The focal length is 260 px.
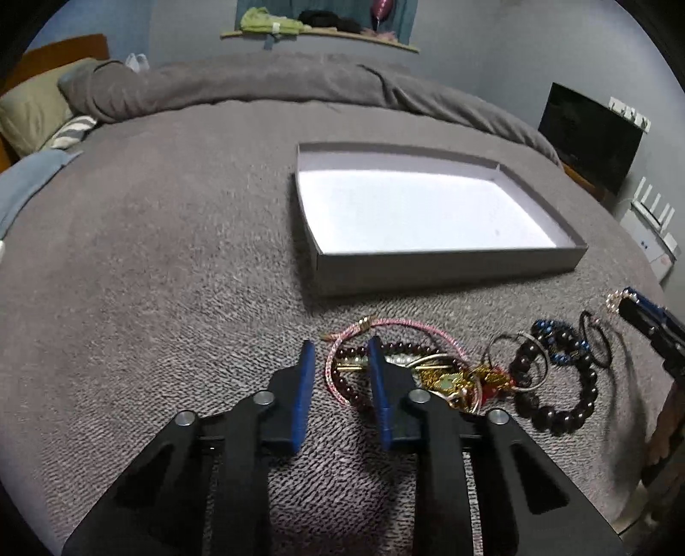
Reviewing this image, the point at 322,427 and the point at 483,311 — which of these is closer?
the point at 322,427

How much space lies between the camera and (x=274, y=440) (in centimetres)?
6.3

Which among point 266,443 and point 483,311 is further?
point 483,311

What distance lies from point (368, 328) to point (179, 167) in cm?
30.8

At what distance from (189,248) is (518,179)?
1.293ft

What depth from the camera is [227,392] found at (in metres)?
0.110

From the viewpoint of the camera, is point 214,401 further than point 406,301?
No

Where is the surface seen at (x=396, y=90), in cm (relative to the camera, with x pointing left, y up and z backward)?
(-14.5, 52.1, -56.6)

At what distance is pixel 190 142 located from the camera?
0.328 m

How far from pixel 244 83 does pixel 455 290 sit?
71.9cm

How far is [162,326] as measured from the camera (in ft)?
0.425

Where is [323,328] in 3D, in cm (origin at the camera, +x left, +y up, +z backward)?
(1.1, -2.6, -14.7)

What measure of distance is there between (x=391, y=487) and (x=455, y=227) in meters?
0.220

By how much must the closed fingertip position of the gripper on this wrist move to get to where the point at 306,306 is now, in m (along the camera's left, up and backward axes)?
(0.022, 0.021, -0.026)

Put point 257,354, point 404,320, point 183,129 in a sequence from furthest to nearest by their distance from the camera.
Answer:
1. point 183,129
2. point 404,320
3. point 257,354

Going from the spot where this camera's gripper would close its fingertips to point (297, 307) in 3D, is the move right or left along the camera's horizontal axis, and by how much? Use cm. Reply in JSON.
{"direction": "left", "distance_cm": 2.7}

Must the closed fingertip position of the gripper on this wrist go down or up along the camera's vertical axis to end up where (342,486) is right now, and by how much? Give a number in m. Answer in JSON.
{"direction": "down", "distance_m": 0.048}

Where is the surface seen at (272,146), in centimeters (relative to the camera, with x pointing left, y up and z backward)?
(9.8, 18.9, -32.2)

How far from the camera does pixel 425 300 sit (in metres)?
0.164

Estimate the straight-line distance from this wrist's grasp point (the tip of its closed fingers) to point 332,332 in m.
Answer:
0.017

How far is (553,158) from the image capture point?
0.688 meters

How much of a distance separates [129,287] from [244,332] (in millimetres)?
102

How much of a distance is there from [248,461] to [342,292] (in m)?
0.112

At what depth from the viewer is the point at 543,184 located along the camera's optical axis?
1.345 ft

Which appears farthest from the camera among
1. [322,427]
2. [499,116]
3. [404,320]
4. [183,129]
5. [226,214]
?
[499,116]

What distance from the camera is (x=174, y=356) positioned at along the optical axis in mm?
118

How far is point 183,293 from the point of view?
0.150 meters
